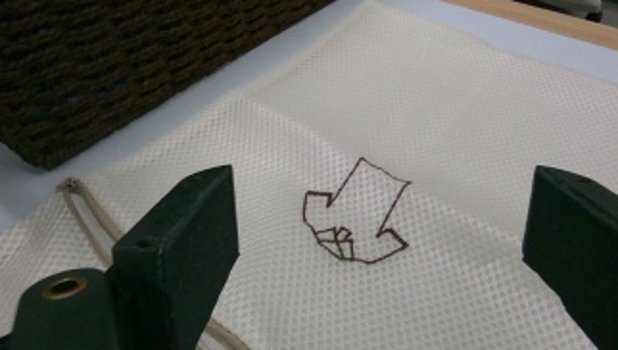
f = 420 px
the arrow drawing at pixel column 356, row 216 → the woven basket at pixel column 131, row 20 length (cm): 18
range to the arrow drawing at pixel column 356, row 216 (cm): 22
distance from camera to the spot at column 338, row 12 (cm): 40
